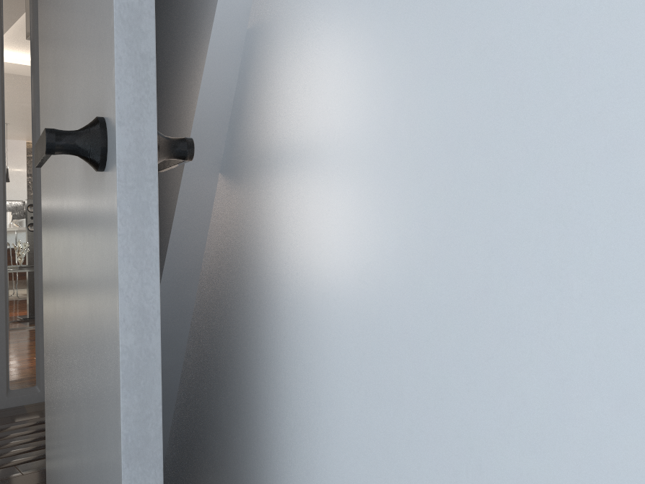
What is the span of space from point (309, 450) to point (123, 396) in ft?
0.65

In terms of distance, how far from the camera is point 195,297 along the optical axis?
1.07 metres

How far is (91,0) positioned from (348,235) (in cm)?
46

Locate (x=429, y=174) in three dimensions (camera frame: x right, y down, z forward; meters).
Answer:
(0.08, -0.05, 0.48)

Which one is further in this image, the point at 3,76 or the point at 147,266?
the point at 3,76

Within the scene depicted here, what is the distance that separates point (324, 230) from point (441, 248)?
20 centimetres

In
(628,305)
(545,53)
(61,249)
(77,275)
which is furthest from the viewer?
(61,249)

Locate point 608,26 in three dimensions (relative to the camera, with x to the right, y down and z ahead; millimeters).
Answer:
(155, -117, 329)

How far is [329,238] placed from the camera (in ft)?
2.08

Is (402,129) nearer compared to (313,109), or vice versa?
(402,129)

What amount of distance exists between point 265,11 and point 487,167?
457 mm

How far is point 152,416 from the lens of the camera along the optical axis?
2.22 feet

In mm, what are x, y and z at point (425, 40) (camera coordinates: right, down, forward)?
(79, -155, 482)

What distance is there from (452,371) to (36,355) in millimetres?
3508

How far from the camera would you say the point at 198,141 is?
0.90 metres

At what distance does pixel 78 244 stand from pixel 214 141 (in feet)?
0.79

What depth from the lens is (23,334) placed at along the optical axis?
351 cm

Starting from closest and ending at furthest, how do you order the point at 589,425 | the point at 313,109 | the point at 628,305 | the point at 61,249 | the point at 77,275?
the point at 628,305 < the point at 589,425 < the point at 313,109 < the point at 77,275 < the point at 61,249

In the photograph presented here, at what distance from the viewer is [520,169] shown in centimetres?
39

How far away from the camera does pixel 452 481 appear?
464 millimetres

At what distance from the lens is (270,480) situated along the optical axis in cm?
79

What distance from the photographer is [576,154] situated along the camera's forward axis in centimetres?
35

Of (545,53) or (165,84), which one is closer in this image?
(545,53)
